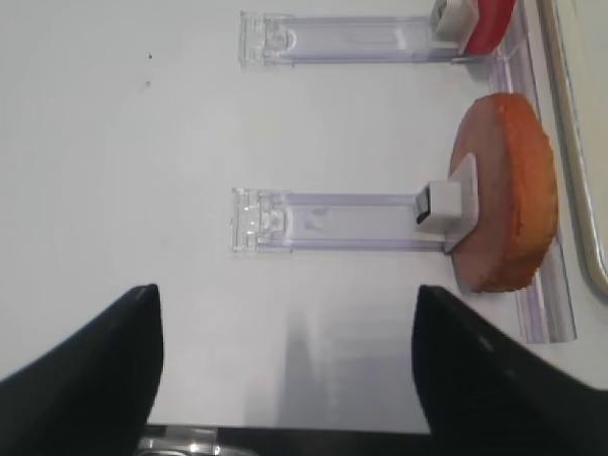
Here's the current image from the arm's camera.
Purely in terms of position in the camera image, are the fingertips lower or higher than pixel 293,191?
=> lower
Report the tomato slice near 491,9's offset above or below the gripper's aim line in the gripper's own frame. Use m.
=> up: 0.061 m
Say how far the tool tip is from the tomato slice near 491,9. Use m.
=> 0.227 m
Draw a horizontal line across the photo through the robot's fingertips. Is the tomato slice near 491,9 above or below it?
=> above
